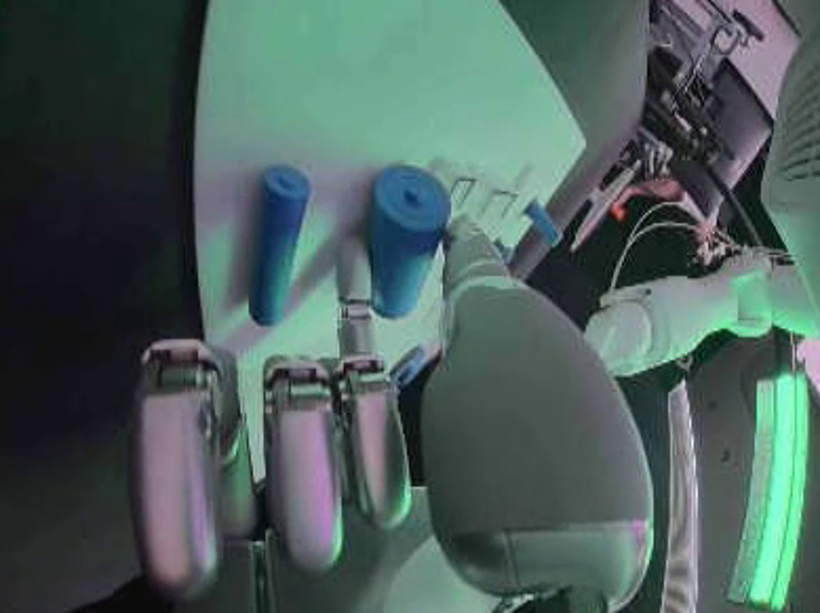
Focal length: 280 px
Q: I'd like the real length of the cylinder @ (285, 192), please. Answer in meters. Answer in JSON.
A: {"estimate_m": 0.047}
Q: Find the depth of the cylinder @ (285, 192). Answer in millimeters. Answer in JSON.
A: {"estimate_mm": 74}
